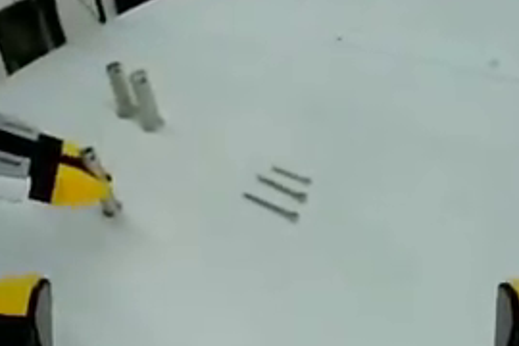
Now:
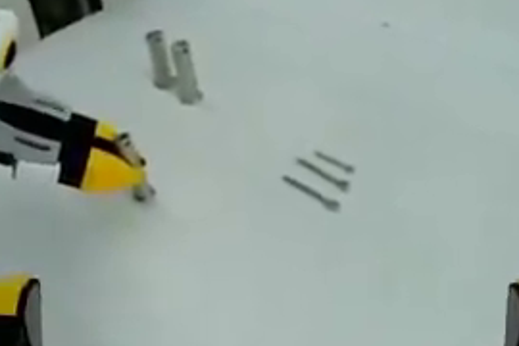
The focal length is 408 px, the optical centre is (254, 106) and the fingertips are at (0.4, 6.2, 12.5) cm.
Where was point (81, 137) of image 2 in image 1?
[49, 155]
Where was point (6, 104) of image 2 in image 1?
out of view
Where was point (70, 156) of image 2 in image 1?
[39, 172]
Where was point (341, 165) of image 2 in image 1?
[298, 178]
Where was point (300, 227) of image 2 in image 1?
[266, 241]
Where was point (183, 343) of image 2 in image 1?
out of view
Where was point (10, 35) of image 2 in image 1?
out of view
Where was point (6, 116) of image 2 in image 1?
out of view
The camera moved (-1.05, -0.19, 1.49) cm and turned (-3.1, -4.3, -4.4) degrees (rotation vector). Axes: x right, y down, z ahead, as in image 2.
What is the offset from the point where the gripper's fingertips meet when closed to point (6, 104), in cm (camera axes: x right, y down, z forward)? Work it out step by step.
Match in image 1: out of view, so can't triangulate
Depth by eye ≈ 26.1 cm
Right of the camera ≈ -18.3 cm
Down from the camera ≈ -0.1 cm
Offset = (right, down, depth) - fingertips = (-18.3, -0.1, 26.1) - (0.4, 6.2, 12.5) = (-18.7, -6.3, 13.6) cm
Is that point where the fingertips would close? no
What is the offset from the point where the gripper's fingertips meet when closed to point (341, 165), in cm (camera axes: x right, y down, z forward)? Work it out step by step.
Match in image 1: (298, 178)
Lens distortion: too large to triangulate
Depth by eye ≈ 32.8 cm
Right of the camera = (x - centre x) * depth / focal length = (341 - 254) * 32.8 / 408 = 7.0 cm
Down from the camera = (y - centre y) * depth / focal length = (165 - 106) * 32.8 / 408 = 4.7 cm
Offset = (right, down, depth) - fingertips = (7.0, 4.7, 32.8) - (0.4, 6.2, 12.5) = (6.6, -1.5, 20.3) cm
Is that point where the fingertips would close? no
